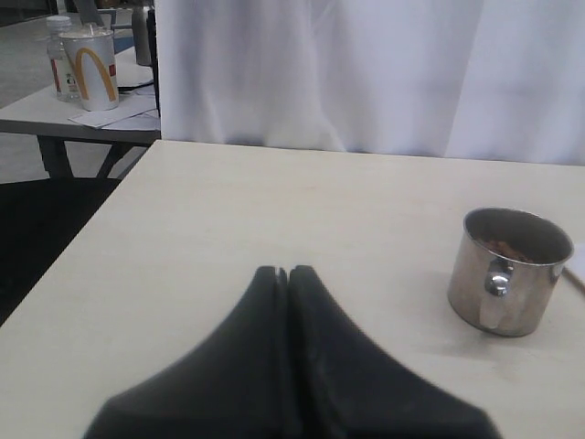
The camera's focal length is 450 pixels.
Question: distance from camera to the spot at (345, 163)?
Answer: 25.9 in

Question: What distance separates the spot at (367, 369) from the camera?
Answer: 2.7 in

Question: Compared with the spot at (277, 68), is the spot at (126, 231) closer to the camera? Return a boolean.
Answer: true

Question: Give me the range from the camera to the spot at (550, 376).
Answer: 13.4 in

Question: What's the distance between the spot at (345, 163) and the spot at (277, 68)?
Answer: 6.6 in

